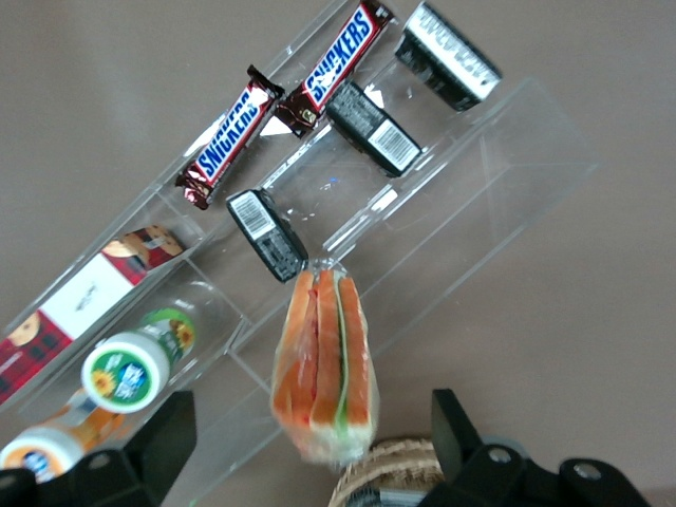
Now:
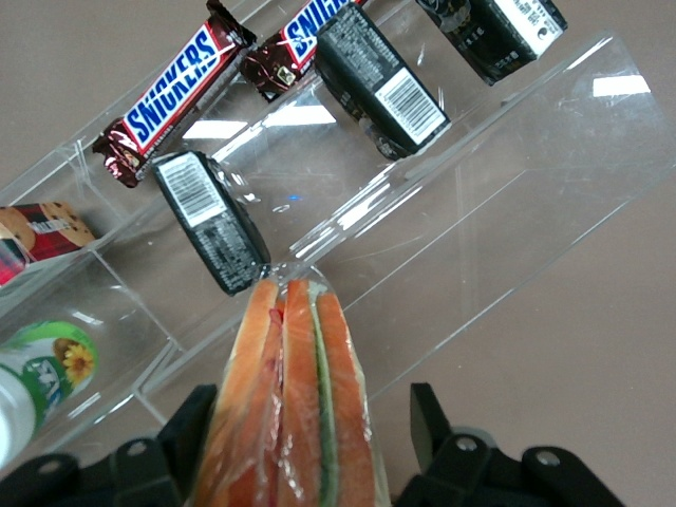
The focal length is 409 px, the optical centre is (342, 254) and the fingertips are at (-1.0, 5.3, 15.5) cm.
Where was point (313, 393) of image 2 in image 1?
[335, 337]
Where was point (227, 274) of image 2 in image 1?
[279, 268]
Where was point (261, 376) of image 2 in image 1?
[305, 329]
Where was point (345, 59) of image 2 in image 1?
[346, 119]
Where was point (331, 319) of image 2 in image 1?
[347, 294]
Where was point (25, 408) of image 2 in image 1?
[164, 361]
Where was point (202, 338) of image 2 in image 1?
[264, 314]
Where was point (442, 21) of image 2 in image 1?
[417, 74]
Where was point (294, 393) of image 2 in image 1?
[324, 337]
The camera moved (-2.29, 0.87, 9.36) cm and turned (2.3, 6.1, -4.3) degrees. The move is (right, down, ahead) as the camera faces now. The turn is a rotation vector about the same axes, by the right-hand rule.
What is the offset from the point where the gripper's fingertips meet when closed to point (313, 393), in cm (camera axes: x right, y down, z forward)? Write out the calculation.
In image 1: (335, 337)
Lens distortion: small
Corrected for the turn = (335, 337) rotated by (-2.3, -6.1, 4.3) degrees = (284, 353)
Shift in y = 353 - 393 = -40 px
Pixels from centre = 353 - 254 = 99 px
Depth = (focal length * move down - pixels from centre * move ahead) / shift = (409 * 0.87 - 99 * 9.36) / (-40) = (355.83 - 926.64) / (-40) = -570.81 / (-40) = 14.3 cm
Right of the camera = (x - centre x) * depth / focal length = (313 - 342) * 14.3 / 409 = -1.0 cm
Down from the camera = (y - centre y) * depth / focal length = (393 - 254) * 14.3 / 409 = 4.9 cm
Offset = (right, down, depth) - fingertips = (-1.0, 4.9, 14.3) - (-1.0, 5.3, 15.5) = (0.0, -0.4, -1.2) cm
Between the fingers? yes
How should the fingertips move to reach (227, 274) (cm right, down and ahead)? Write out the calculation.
In image 1: (279, 268)
Lens distortion: small
Corrected for the turn = (279, 268) rotated by (-2.3, -6.1, 4.3) degrees = (232, 278)
Shift in x = 232 - 227 = 5 px, too small to triangulate
Depth: about 19.9 cm
Right of the camera = (x - centre x) * depth / focal length = (227 - 342) * 19.9 / 409 = -5.6 cm
Down from the camera = (y - centre y) * depth / focal length = (274 - 254) * 19.9 / 409 = 1.0 cm
Offset = (right, down, depth) - fingertips = (-5.6, 1.0, 19.9) - (-1.0, 5.3, 15.5) = (-4.6, -4.3, 4.4) cm
Between the fingers? no
